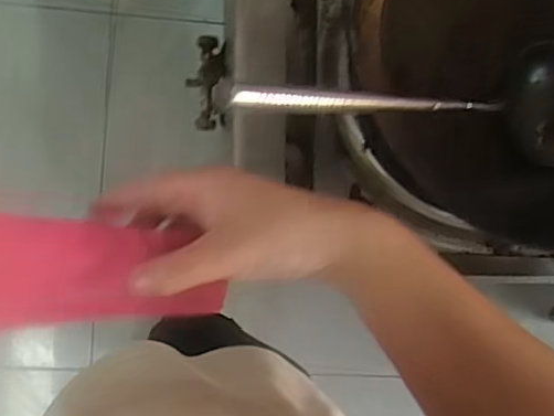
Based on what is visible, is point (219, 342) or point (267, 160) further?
point (267, 160)

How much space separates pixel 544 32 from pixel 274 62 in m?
0.30

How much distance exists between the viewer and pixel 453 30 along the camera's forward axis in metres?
0.70

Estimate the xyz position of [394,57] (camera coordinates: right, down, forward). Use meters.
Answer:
(0.127, -0.163, 0.714)

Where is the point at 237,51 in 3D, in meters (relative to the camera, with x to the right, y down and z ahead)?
(-0.044, -0.171, 0.709)

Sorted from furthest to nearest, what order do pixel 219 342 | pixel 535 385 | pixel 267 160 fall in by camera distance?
pixel 267 160 > pixel 219 342 > pixel 535 385

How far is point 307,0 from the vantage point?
0.77 metres

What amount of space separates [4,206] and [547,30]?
1.22 m

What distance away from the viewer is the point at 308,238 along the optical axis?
1.186 ft

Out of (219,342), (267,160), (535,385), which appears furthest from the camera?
(267,160)

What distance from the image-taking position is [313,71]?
0.77m

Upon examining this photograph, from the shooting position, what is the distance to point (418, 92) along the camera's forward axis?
69.9cm

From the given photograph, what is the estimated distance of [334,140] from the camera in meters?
0.74

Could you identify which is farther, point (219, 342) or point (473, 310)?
point (219, 342)

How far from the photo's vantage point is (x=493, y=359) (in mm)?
369

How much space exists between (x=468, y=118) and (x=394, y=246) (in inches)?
15.98

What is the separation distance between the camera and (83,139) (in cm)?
150.0

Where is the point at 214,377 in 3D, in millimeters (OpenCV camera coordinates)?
(-48, 130, 485)

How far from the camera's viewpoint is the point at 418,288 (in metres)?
0.38

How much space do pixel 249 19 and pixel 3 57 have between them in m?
0.98

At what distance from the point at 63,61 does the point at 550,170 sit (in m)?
1.12

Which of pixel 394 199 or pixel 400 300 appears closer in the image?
pixel 400 300

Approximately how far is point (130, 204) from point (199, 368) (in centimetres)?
16.8
